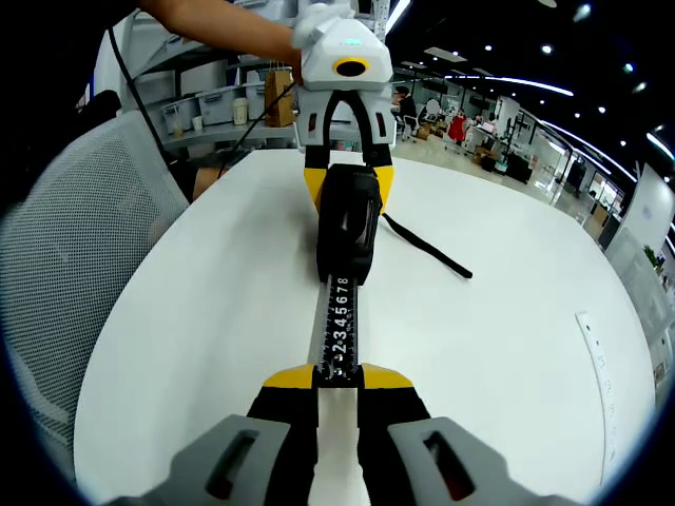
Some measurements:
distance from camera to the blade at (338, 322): 0.143 m
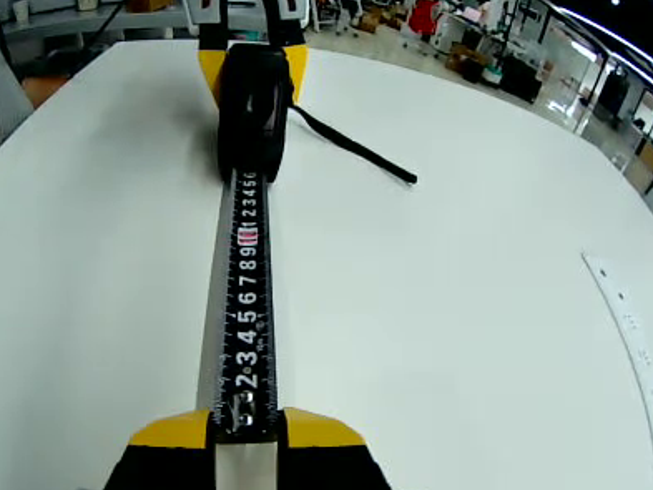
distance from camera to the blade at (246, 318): 0.146 m
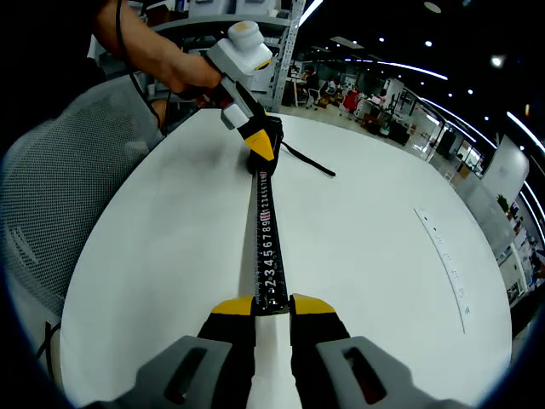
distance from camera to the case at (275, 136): 0.263 m
